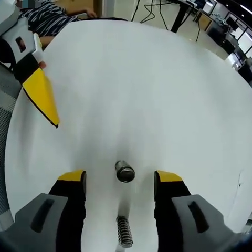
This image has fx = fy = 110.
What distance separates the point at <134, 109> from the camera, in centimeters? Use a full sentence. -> The point at <134, 109> lies at roughly 16 cm from the camera.
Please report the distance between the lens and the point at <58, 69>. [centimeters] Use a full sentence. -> Measured from the camera, the point at <58, 69> is 16 cm away.
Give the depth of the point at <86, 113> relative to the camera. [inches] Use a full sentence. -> The distance between the lens and the point at <86, 113> is 6 in.
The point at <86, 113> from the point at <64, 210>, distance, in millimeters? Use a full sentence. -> The real-world distance between the point at <86, 113> and the point at <64, 210> is approximately 128 mm.
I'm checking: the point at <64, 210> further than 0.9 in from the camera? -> yes
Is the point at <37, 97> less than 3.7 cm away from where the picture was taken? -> no
